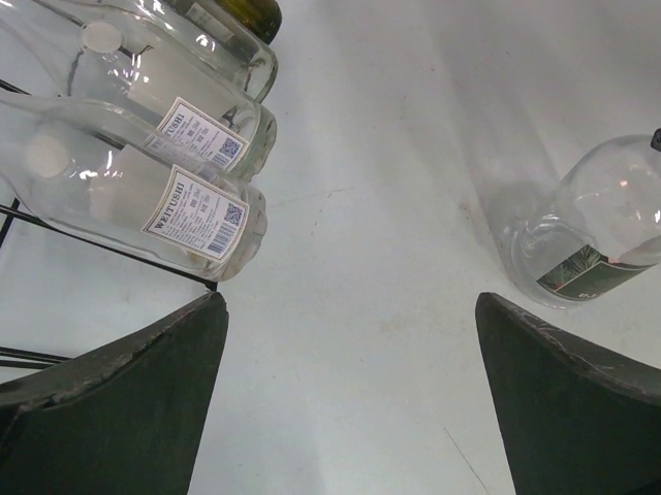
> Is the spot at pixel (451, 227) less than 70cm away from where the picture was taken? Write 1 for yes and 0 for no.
1
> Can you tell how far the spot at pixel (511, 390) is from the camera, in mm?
Around 113mm.
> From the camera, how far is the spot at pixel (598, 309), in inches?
Around 15.7in.
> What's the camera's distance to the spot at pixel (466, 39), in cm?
It's 54.1cm away.
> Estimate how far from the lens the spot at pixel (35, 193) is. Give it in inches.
Close to 10.9in.
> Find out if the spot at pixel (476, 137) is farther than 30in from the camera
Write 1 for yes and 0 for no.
0
